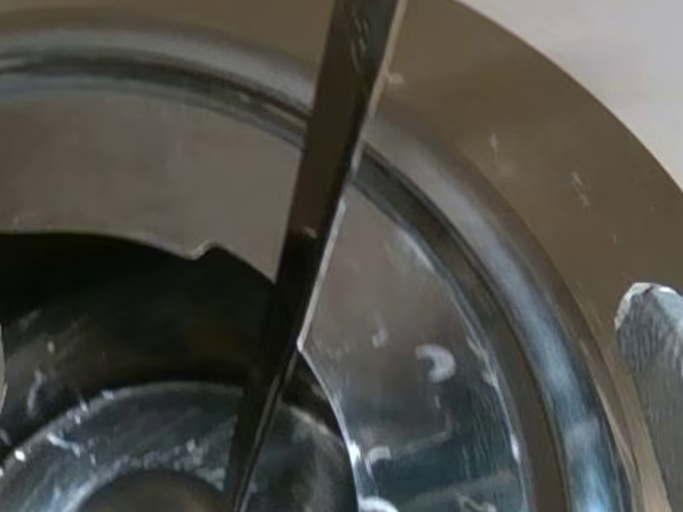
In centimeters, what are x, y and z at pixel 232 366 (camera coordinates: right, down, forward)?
(-2.3, 2.3, 19.4)

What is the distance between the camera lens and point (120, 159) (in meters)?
0.212

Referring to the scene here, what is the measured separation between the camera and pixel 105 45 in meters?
0.221

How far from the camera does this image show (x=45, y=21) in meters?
0.223

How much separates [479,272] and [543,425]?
34 mm

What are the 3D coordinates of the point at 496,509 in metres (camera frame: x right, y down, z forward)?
(0.029, 0.049, 0.181)

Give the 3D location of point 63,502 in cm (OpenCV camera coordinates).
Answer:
(-5.6, 4.9, 18.2)

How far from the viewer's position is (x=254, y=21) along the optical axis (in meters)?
0.224

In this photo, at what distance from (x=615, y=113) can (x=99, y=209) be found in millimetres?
116

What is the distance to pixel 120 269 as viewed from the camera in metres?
0.202

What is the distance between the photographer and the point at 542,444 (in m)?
0.186

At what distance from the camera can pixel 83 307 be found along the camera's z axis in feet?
0.648

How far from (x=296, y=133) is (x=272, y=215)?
0.020 m

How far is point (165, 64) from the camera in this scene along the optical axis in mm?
220

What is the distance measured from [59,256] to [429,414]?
0.086 meters

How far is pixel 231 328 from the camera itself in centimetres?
19.7

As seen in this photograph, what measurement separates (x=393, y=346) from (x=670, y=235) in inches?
2.44
